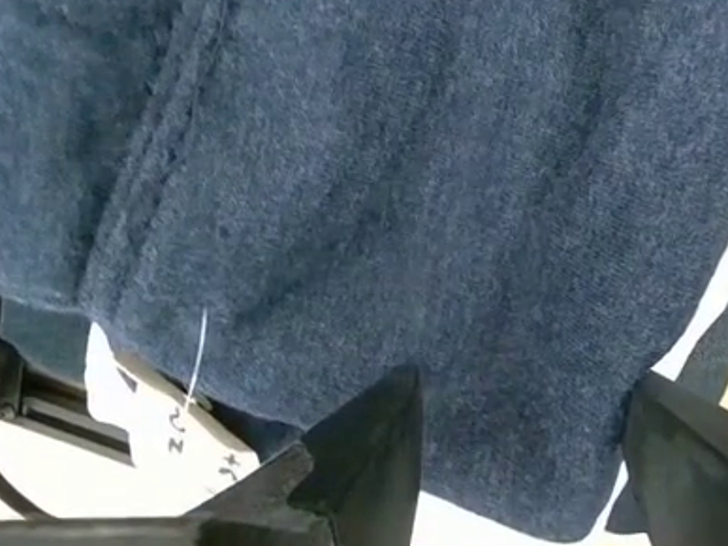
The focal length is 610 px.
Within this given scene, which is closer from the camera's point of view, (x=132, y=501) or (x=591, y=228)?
(x=591, y=228)

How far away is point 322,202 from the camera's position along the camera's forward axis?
0.402ft

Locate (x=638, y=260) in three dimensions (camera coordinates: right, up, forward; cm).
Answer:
(4.7, 0.2, 9.8)

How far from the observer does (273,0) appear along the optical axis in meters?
0.120

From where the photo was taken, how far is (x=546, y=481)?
10.5 centimetres

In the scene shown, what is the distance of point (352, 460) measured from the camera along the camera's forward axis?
0.071 m

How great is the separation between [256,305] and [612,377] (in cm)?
7.0

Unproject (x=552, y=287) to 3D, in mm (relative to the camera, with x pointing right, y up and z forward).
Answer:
(34, -3, 106)

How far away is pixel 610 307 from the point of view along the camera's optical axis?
0.100 metres

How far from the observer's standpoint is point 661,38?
9.7cm

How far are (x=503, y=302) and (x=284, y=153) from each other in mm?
51

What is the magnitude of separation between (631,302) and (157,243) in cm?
9.2

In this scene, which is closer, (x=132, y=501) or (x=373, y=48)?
(x=373, y=48)

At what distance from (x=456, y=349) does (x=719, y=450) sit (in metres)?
0.055

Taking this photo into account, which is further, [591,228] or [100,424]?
[100,424]

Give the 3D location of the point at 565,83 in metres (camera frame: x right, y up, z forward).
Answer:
(0.036, 0.034, 0.106)

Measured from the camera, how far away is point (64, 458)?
34.2 cm

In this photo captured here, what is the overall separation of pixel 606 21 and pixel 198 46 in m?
0.077

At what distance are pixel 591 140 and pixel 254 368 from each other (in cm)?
7.8

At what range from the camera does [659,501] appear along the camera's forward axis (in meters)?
0.081

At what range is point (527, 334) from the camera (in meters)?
0.108
